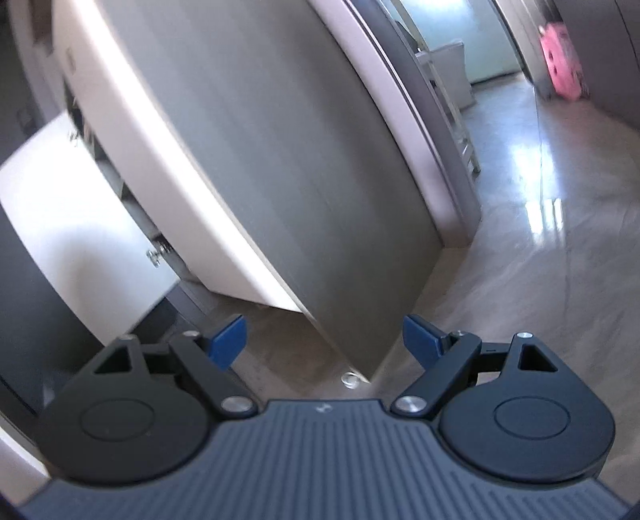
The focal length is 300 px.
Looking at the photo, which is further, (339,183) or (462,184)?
(462,184)

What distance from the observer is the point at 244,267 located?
40.9 centimetres

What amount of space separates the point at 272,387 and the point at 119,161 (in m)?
0.553

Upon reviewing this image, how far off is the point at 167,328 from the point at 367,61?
45.10 inches

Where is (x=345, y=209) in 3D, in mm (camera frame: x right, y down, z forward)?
(24, -65, 396)

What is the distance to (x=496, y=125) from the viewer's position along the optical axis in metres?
1.100

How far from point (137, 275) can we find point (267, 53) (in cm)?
84.0

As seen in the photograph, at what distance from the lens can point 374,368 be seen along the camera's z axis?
1.544 feet

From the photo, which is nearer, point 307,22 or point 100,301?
point 307,22

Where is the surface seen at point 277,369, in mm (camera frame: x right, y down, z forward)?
(-105, 240, 604)

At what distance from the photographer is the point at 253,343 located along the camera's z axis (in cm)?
73.8

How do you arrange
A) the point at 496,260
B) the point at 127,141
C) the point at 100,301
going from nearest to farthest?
the point at 127,141 → the point at 496,260 → the point at 100,301

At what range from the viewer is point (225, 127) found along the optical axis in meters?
0.279

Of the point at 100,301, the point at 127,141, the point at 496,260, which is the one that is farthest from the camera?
the point at 100,301

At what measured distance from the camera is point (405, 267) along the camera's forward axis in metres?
0.498

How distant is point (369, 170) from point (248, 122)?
7.93 inches

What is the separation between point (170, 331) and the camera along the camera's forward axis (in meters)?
1.058

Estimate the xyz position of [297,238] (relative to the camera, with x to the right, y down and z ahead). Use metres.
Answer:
(-0.034, -0.023, 0.348)

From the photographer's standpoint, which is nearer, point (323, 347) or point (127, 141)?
point (127, 141)

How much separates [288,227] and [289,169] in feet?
0.227

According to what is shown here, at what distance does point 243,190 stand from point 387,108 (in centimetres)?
29.4

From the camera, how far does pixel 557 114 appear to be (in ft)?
2.875

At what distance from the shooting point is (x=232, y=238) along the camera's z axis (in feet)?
1.187
